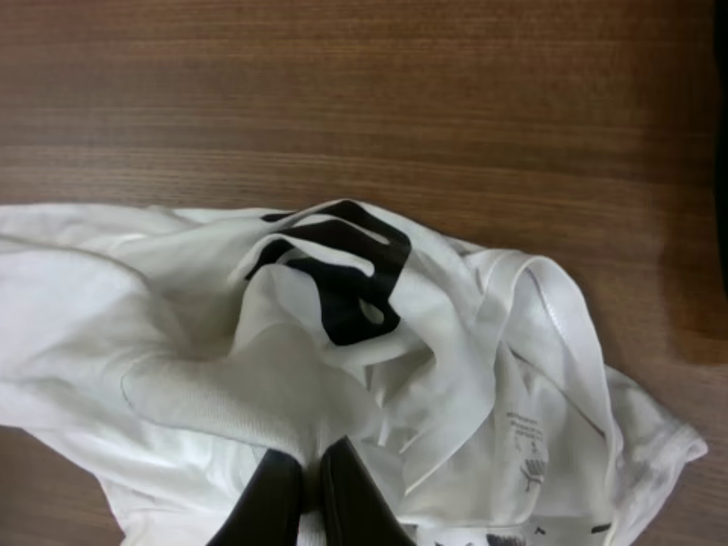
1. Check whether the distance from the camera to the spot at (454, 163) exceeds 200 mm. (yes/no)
Yes.
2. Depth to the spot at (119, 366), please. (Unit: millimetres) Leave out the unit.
251
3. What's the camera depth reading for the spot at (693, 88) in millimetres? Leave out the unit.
249
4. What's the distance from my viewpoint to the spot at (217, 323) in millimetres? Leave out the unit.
254
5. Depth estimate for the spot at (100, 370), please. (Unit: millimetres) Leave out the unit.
252
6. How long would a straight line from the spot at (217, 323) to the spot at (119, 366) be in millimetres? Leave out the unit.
58
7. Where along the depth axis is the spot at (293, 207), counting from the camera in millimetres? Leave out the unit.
263
